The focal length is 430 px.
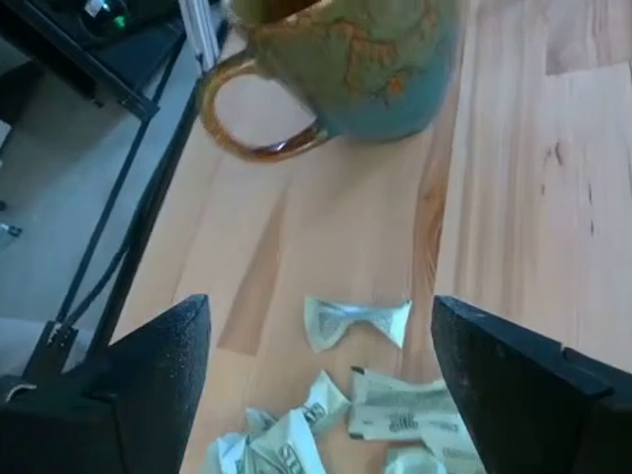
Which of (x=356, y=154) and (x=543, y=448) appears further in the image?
(x=356, y=154)

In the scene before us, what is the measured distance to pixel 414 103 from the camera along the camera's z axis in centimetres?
22.8

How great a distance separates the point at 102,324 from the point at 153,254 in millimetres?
65

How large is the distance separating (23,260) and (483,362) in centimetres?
235.2

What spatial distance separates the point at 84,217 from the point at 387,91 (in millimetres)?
1956

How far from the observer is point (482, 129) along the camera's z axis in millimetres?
243

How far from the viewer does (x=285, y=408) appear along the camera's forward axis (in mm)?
221

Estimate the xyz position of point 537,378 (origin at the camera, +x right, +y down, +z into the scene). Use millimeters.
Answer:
(36, 23, 71)

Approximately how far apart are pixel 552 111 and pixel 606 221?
6.8 centimetres

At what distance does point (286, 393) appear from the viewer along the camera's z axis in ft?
0.74

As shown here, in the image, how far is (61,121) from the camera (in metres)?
2.48

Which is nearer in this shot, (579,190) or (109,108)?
(579,190)

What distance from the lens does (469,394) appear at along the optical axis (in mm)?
91

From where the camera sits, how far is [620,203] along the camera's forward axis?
19.4 centimetres

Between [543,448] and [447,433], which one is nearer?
[543,448]

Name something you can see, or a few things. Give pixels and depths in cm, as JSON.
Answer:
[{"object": "brown-green mug", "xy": [365, 59], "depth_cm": 19.2}]

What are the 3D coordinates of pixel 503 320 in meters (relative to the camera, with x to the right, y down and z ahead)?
(0.039, 0.018, 0.093)

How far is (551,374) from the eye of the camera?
68 mm
